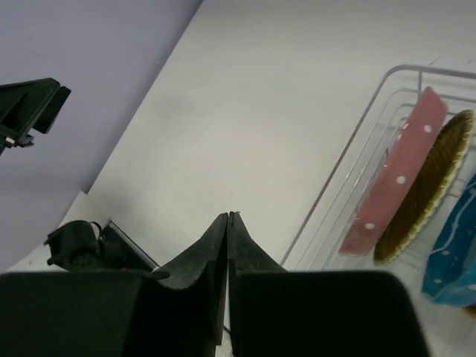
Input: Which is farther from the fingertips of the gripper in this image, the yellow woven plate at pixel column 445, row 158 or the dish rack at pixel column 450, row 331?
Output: the dish rack
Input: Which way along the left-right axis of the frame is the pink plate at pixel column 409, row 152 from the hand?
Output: right
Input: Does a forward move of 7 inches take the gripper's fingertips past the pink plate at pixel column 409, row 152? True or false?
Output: true
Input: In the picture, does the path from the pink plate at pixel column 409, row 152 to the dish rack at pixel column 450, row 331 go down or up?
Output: down
